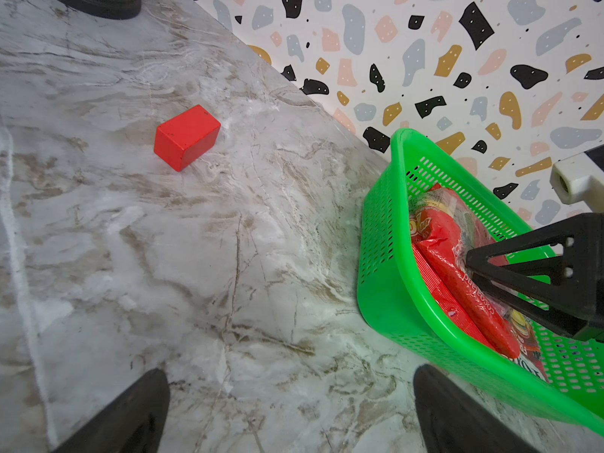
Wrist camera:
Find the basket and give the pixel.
(x=380, y=243)
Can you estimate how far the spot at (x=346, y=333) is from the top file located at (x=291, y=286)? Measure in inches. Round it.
Not found.
